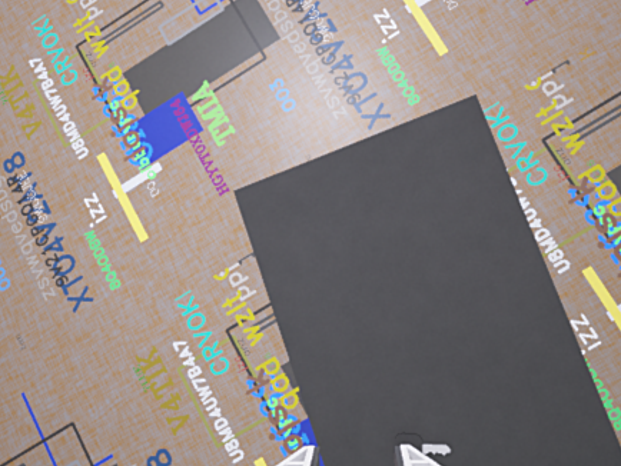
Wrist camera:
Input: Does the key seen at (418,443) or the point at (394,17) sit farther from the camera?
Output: The point at (394,17).
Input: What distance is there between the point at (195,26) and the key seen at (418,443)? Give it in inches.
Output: About 17.8 inches.
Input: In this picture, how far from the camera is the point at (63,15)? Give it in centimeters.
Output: About 57.2 centimeters.
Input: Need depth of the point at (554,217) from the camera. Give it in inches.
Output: About 16.3 inches.
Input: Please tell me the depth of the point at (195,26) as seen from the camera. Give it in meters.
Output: About 0.532 meters.
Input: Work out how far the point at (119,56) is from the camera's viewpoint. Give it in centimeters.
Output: About 54.7 centimeters.
